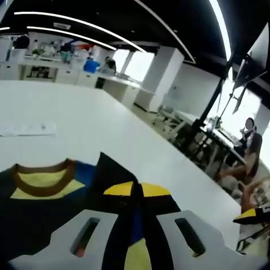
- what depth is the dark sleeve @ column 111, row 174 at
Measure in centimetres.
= 14.2
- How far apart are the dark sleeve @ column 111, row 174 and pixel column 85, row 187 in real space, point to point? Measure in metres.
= 0.082
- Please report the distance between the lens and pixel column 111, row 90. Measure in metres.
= 2.992
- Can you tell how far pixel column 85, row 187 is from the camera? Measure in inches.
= 7.2
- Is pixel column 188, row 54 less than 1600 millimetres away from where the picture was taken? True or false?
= false
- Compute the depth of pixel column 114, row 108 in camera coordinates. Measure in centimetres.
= 61.0
